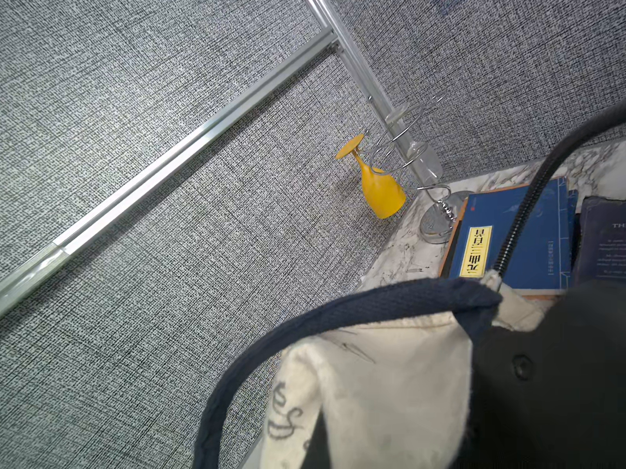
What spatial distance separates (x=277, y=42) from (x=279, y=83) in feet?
0.378

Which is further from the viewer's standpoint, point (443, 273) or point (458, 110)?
point (458, 110)

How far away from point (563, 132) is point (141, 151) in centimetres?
83.1

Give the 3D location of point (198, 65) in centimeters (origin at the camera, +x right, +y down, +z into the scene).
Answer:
(-23.2, -32.5, 56.7)

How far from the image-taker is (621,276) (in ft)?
0.828

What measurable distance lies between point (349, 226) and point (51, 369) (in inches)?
24.35

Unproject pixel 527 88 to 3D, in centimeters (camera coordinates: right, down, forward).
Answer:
(43.5, -27.7, 49.6)

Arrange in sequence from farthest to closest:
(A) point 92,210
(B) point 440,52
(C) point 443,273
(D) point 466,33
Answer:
1. (B) point 440,52
2. (D) point 466,33
3. (A) point 92,210
4. (C) point 443,273

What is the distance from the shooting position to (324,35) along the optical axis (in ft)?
2.243

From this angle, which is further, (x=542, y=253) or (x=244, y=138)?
(x=244, y=138)

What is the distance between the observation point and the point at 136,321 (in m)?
0.496

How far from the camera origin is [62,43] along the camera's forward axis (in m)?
0.472

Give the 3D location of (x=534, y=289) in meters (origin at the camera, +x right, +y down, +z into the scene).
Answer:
(0.242, 0.057, 0.264)

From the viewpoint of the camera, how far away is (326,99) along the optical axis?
0.708 meters

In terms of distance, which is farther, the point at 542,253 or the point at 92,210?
the point at 92,210

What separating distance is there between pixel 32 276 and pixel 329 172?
0.572m

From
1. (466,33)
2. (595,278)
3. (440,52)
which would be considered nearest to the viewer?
(595,278)

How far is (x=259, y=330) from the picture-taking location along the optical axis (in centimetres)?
59.2

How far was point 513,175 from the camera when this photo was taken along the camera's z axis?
1.710 feet

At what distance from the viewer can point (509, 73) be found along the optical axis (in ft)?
1.645

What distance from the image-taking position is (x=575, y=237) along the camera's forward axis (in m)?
0.310

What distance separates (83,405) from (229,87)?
1.991ft

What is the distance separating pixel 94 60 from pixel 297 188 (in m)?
0.412
